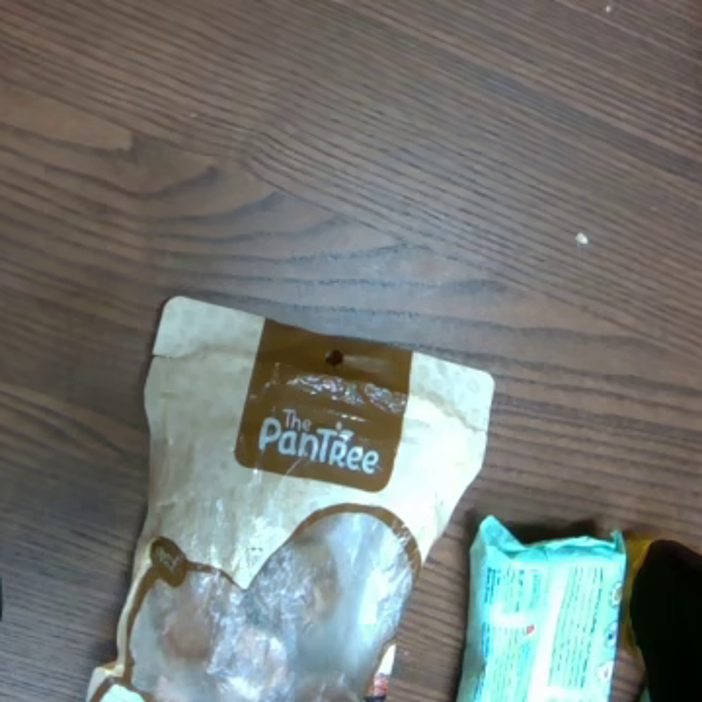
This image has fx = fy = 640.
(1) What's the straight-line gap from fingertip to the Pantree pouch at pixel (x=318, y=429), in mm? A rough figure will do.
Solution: 175
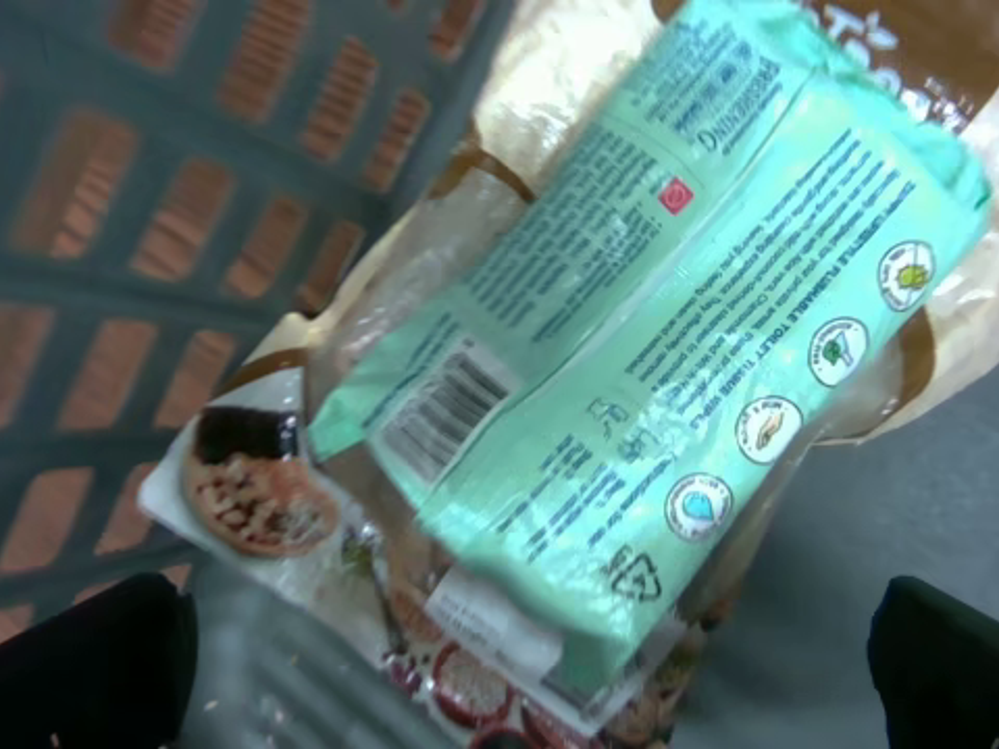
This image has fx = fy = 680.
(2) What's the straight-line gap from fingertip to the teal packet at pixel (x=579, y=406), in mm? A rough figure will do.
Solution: 43
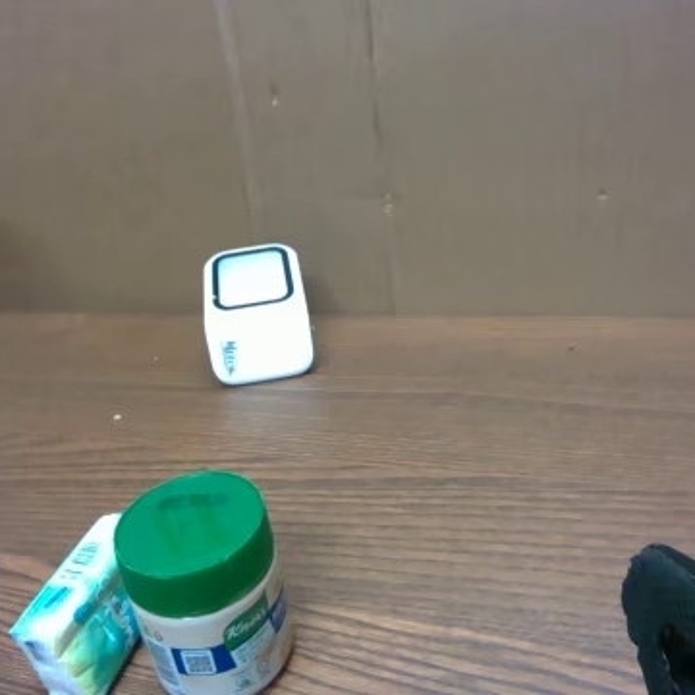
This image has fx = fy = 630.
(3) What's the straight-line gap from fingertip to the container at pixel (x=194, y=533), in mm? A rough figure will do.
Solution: 179
